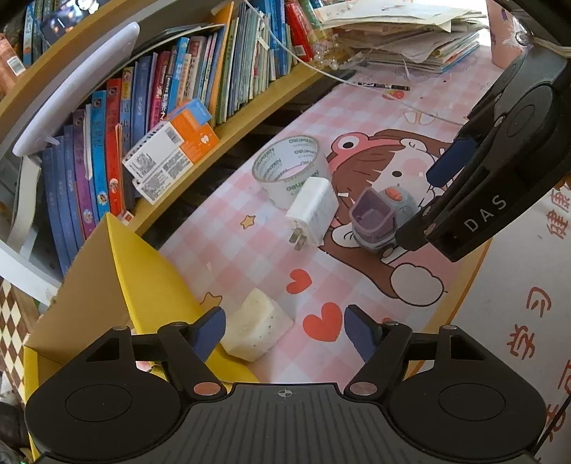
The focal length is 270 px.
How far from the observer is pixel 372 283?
0.208 m

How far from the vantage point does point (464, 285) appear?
17.3cm

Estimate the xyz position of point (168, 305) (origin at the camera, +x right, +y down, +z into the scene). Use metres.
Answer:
(-0.091, 0.045, 0.187)

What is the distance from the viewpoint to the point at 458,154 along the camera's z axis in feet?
0.521

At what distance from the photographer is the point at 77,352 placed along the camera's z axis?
0.854 ft

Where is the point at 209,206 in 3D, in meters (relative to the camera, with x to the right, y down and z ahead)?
(-0.108, -0.055, 0.361)

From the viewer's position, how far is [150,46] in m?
0.288

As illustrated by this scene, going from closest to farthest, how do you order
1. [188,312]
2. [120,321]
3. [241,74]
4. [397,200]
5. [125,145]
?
[397,200], [188,312], [120,321], [125,145], [241,74]

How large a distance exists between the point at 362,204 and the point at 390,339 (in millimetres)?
141

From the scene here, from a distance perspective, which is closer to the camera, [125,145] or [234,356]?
[234,356]

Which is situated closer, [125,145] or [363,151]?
[363,151]

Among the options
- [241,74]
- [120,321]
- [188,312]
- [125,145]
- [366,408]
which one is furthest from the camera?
[241,74]

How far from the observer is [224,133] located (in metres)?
0.392

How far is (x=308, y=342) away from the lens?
0.666 feet

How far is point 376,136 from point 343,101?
0.125m

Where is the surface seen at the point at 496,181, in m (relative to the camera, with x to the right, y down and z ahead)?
(0.072, -0.022, 0.068)

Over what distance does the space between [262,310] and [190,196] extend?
39.2 centimetres

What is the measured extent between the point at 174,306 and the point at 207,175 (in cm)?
40.2

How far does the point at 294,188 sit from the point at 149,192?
22.3 centimetres

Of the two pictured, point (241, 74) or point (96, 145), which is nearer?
point (96, 145)

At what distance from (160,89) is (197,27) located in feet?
0.415

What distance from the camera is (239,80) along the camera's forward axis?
15.61 inches

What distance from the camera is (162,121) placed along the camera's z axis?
1.106 ft
